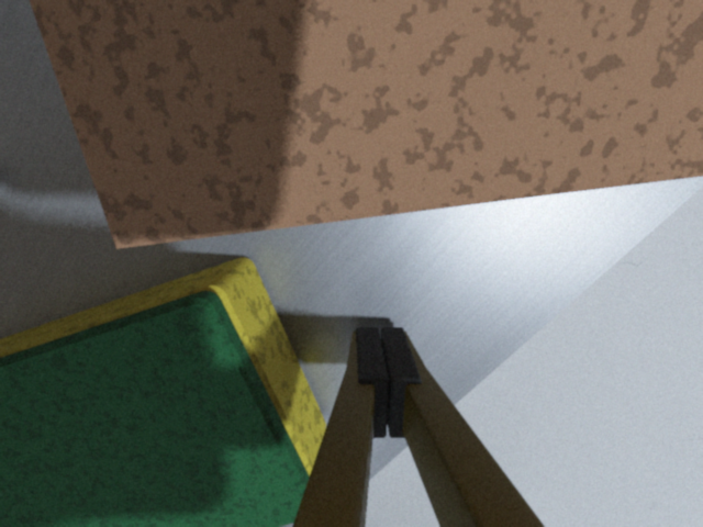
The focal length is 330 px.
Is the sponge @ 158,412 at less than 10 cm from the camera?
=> yes
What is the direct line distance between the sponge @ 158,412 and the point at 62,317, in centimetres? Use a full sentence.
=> The estimated distance from the point at 62,317 to the sponge @ 158,412 is 5.9 cm.
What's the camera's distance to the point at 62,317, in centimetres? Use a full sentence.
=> The point at 62,317 sits 10.7 cm from the camera.
